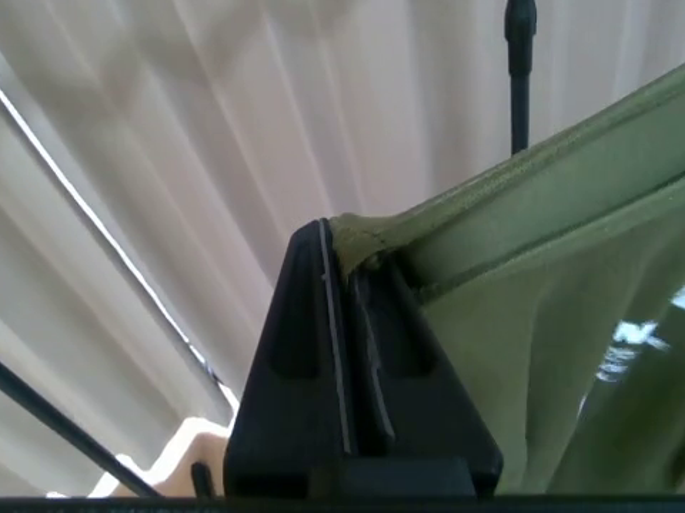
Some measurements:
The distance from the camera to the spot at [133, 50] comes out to 24 in.
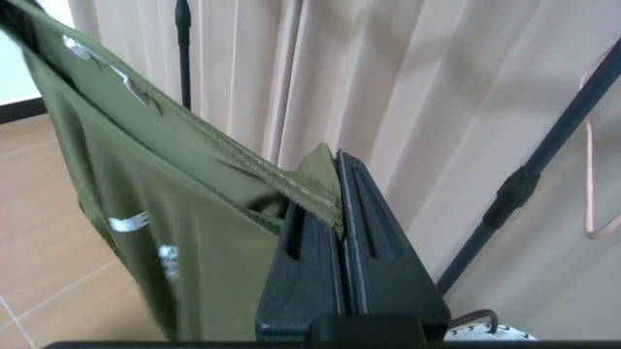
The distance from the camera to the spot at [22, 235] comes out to 40 in.
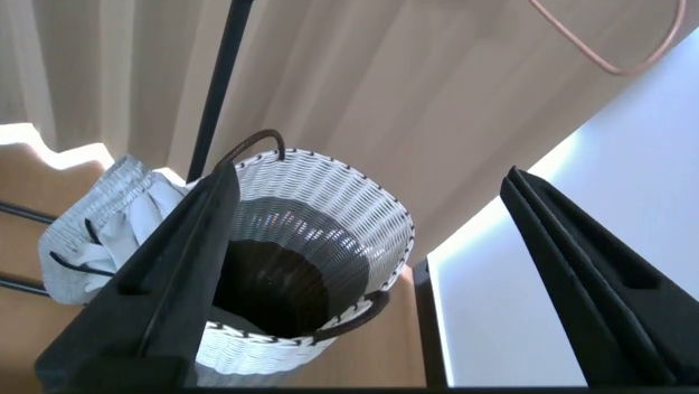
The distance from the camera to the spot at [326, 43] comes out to 31 in.
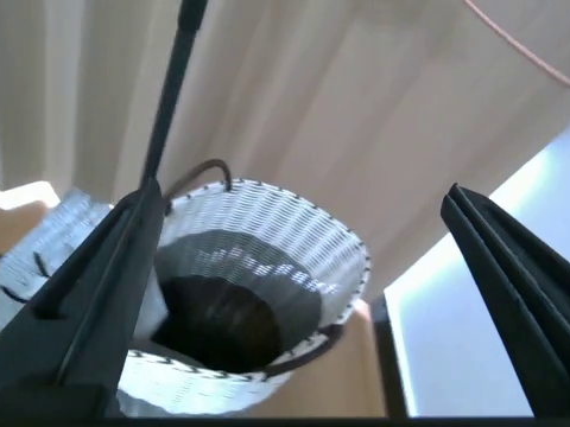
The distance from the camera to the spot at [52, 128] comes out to 34 in.
